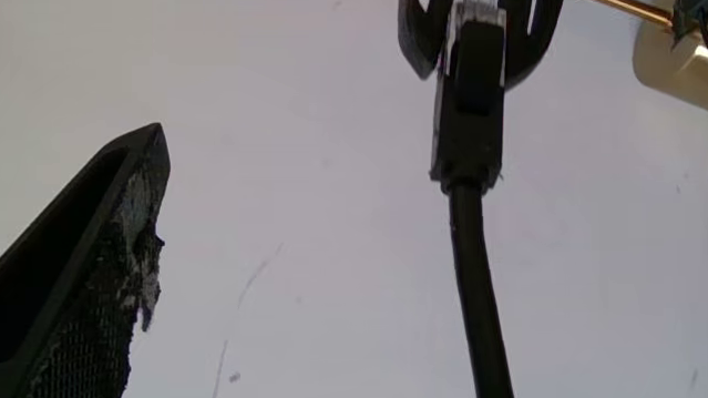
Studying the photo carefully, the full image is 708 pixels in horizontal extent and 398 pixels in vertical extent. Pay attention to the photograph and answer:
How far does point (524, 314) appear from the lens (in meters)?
0.557

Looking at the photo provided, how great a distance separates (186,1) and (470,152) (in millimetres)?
559

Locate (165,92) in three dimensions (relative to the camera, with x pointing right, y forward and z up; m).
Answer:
(-0.149, 0.570, 0.084)

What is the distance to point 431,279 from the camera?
0.552 metres

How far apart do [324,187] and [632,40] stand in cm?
37.0

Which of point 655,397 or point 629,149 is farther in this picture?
point 629,149

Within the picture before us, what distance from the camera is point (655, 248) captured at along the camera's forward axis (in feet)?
1.997

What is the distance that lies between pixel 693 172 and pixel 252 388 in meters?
0.445

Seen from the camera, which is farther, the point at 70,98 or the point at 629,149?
the point at 629,149

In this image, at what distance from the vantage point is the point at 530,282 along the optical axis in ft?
1.868

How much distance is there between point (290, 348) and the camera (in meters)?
0.507

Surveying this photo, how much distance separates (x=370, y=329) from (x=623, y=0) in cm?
38.2

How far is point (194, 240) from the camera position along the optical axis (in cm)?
52.5

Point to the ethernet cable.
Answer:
[485, 348]

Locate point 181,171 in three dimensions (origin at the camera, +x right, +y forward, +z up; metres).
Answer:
(-0.130, 0.544, 0.021)

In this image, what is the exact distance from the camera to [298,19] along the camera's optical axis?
631 mm

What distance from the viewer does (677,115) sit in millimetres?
681
